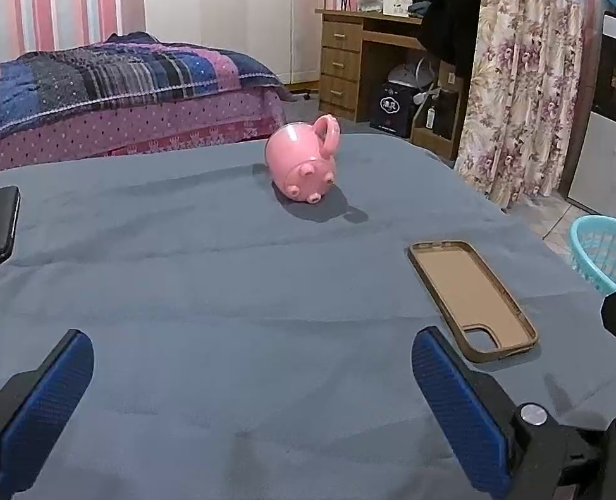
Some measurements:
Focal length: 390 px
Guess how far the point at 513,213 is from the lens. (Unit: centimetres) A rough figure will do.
157 centimetres
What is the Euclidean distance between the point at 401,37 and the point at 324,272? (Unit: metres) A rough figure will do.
2.09 metres
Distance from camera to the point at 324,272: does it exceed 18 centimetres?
Yep
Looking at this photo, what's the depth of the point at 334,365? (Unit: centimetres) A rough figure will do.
26 centimetres
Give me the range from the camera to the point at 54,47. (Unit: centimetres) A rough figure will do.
220 centimetres
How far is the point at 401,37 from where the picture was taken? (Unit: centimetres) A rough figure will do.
196 centimetres
